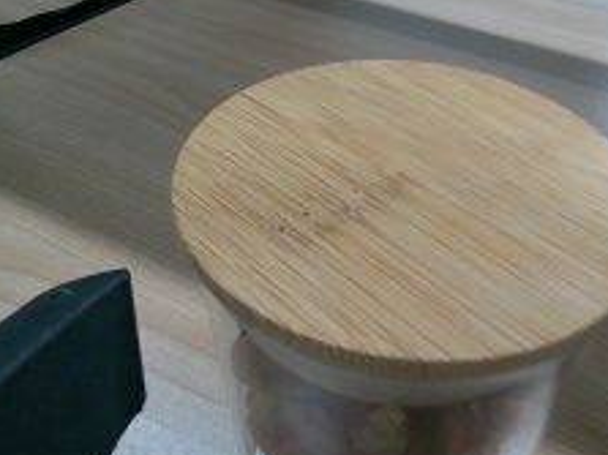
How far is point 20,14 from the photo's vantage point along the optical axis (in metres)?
0.29

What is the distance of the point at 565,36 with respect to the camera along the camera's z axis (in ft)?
0.94

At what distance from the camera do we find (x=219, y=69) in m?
0.26

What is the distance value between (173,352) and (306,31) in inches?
7.20

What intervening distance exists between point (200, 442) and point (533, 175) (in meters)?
0.10

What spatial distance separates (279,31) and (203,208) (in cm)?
21.8

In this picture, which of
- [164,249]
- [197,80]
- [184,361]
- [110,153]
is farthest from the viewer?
[197,80]

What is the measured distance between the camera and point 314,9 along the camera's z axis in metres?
0.30

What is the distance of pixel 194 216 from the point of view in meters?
0.09

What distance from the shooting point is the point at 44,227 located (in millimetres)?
191

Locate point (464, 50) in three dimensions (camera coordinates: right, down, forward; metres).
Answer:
(0.074, -0.081, 0.270)

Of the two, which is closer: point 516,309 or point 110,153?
point 516,309

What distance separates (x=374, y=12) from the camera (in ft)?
0.99

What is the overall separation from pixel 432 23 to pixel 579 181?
0.22m

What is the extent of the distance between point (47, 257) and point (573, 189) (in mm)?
149

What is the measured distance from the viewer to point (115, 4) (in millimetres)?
305

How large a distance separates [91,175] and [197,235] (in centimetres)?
13.9

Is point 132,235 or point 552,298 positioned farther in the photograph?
point 132,235

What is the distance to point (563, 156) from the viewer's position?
95 millimetres

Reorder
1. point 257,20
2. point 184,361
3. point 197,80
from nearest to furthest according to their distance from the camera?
point 184,361 → point 197,80 → point 257,20

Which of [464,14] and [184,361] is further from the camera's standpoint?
[464,14]

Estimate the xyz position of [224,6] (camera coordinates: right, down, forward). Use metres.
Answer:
(-0.038, -0.108, 0.304)

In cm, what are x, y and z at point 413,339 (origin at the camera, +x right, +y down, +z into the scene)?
(1.3, 1.3, 6.9)
